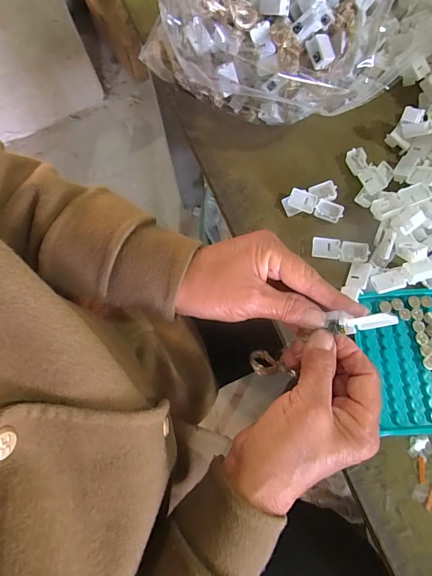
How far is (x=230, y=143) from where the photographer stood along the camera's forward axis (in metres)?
0.389

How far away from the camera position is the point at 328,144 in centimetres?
38.8

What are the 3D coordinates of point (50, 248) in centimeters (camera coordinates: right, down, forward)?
(-11.5, -2.8, 24.6)

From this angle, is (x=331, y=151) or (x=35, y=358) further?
(x=331, y=151)

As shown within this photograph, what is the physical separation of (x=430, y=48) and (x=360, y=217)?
20.0 cm

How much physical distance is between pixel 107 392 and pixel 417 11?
19.36 inches

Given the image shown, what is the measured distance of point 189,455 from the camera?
0.342 metres

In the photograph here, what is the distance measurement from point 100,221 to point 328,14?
282 mm

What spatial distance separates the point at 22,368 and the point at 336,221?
30.7 cm

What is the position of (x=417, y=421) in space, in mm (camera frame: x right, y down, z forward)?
(180, 119, 316)

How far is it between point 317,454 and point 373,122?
0.352 metres

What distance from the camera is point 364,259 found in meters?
0.345

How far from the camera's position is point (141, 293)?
25.5cm

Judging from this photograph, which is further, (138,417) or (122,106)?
(122,106)

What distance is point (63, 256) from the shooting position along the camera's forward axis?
0.814ft

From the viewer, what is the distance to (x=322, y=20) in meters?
0.323

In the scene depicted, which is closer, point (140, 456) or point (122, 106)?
point (140, 456)

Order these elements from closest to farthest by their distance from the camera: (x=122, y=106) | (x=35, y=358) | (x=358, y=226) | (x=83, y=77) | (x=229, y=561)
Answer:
(x=35, y=358) → (x=229, y=561) → (x=358, y=226) → (x=83, y=77) → (x=122, y=106)

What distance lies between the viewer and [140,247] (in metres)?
0.250

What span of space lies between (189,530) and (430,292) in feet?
0.956

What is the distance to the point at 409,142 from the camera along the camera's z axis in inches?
14.56

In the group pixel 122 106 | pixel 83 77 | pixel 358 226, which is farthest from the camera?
pixel 122 106

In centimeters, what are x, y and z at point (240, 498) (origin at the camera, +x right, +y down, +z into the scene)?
(1.4, 12.6, 21.1)
